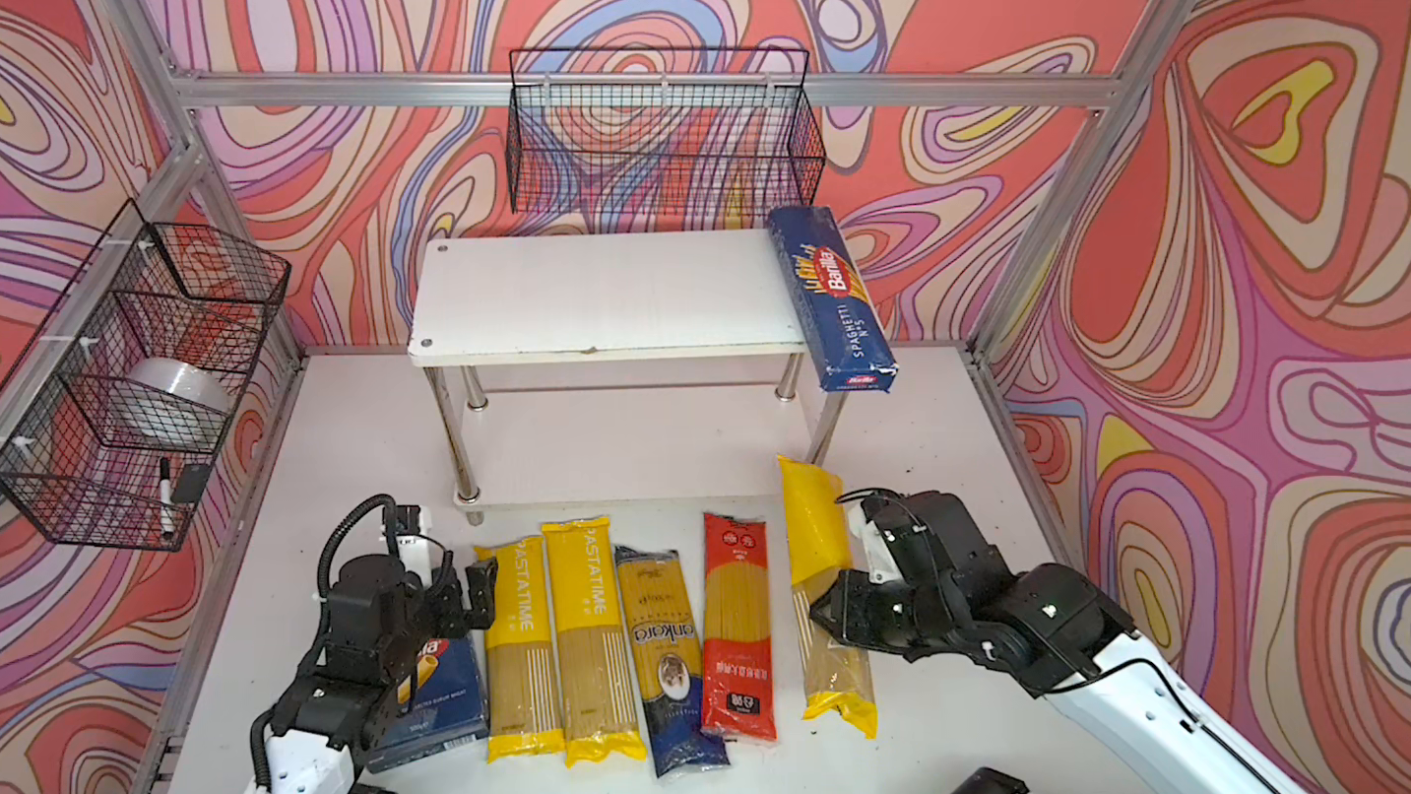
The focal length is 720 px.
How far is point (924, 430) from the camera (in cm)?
113.5
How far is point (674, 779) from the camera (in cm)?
79.5
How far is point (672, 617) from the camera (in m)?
0.906
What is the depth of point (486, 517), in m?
1.023
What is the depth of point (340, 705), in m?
0.582
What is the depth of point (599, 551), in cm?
96.1
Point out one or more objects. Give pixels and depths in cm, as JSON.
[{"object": "blue Barilla spaghetti bag", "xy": [856, 360], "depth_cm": 69.2}, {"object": "blue Barilla pasta box", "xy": [444, 700], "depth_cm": 79.2}, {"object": "red spaghetti bag", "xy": [738, 671], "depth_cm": 85.4}, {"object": "clear blue Ankara spaghetti bag", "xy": [684, 725], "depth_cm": 81.8}]
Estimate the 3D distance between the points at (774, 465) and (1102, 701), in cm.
41.6
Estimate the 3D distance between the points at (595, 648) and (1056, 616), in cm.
52.1
